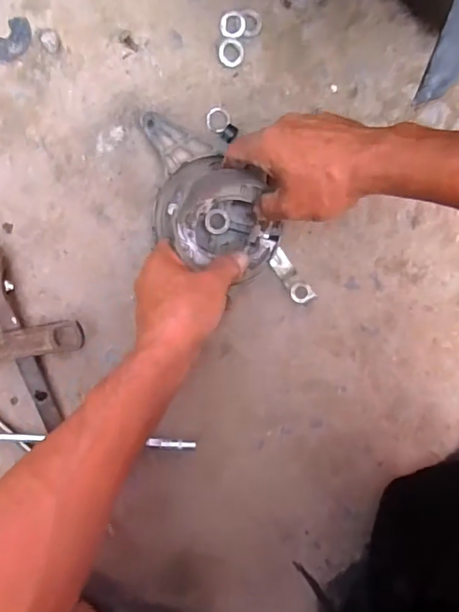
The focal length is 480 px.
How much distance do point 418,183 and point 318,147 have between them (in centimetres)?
7.8

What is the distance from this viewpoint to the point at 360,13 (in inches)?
19.11

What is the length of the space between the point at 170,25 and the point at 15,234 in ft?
0.849

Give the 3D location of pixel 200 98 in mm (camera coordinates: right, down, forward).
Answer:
(-29, -208, 485)

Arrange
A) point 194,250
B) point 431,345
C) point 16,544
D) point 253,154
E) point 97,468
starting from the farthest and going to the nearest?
1. point 431,345
2. point 194,250
3. point 253,154
4. point 97,468
5. point 16,544

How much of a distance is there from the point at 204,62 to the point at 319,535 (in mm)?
527

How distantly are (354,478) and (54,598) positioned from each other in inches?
14.16

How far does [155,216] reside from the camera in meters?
0.489

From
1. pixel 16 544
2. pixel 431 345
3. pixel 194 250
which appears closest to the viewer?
pixel 16 544

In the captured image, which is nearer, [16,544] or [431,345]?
[16,544]

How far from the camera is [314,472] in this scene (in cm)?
54.8

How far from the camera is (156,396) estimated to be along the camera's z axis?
0.361 m

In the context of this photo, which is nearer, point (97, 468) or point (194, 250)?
point (97, 468)

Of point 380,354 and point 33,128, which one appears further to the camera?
point 380,354

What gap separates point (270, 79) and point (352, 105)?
8.9cm

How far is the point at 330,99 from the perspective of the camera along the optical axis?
496mm

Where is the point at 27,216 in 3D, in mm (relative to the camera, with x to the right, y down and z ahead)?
(-206, -92, 494)

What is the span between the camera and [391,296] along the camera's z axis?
1.721 ft

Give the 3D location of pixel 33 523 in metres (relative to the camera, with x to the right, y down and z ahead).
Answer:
(-0.118, 0.131, 0.291)

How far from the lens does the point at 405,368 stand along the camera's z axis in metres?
0.537

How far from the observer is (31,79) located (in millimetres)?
475

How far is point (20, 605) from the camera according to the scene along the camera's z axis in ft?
0.892

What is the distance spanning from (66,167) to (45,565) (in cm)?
36.1
